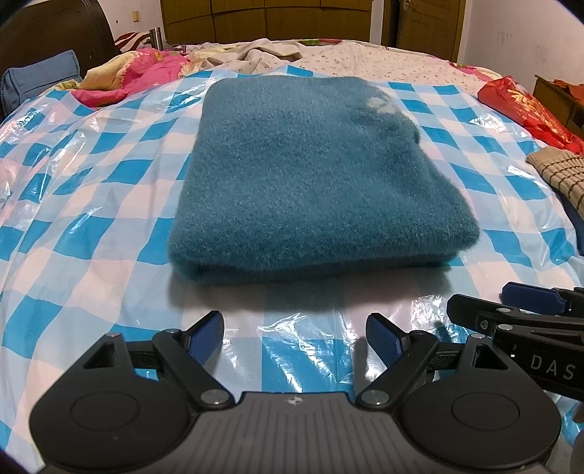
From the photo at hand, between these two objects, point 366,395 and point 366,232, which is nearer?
point 366,395

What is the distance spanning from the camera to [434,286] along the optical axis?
18.3 cm

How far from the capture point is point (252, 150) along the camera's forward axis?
18.8cm

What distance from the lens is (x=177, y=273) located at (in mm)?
188

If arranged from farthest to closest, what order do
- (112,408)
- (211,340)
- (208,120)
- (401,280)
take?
(208,120) → (401,280) → (211,340) → (112,408)

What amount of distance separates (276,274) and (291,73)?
469 mm

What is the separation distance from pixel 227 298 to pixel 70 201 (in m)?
0.262

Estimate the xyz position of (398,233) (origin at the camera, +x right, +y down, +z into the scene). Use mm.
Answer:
(60, -11, 149)

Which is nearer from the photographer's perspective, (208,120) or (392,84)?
(208,120)

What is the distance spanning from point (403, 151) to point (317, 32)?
217.4 cm

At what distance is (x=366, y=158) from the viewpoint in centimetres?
18.9

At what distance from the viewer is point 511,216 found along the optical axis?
0.822 ft

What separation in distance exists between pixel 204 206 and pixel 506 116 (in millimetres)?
683

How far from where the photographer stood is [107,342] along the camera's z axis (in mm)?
75

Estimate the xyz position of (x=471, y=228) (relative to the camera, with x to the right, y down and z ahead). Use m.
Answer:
(0.116, -0.016, 0.150)

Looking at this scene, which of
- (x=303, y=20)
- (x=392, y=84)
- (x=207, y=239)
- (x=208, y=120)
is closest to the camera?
(x=207, y=239)

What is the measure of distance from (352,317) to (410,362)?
0.328 feet

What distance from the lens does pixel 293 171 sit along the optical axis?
182mm

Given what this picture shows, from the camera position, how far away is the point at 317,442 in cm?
4.6

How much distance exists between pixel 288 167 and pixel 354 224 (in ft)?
0.220

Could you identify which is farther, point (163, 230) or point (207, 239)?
point (163, 230)

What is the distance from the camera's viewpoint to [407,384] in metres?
0.063

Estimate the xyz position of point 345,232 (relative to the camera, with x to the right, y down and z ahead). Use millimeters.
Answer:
(28, -12, 150)
